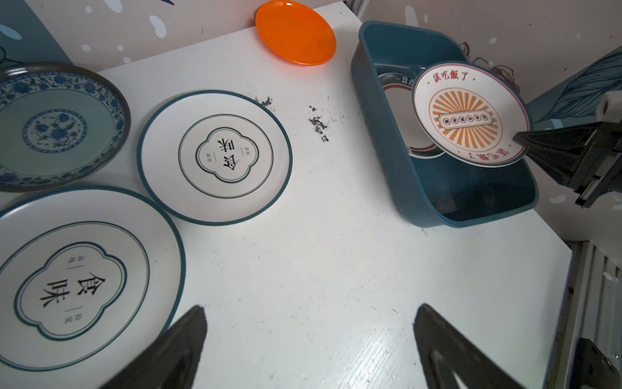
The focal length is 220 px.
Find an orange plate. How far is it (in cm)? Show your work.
Location: (294, 31)
Edge pixels: (256, 13), (334, 52)
Size in pixels = √((334 − 256)² + (52 − 13)²) = 87 px
Physical size ≈ 15.1 cm
Depth = focal length × physical size ÷ size in pixels = 220 × 15.1 ÷ 87 = 38.2 cm
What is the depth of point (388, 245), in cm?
31.9
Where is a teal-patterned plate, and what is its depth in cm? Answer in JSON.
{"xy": [63, 108], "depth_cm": 25.4}
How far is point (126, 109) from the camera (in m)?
0.262
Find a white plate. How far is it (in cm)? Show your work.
Location: (214, 153)
Edge pixels: (214, 90), (214, 224)
Size in pixels = 224 − 90 = 134 px
Physical size ≈ 17.6 cm
Depth = focal length × physical size ÷ size in pixels = 220 × 17.6 ÷ 134 = 28.9 cm
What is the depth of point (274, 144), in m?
0.320
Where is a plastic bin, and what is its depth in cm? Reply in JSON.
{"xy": [443, 191], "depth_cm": 38.6}
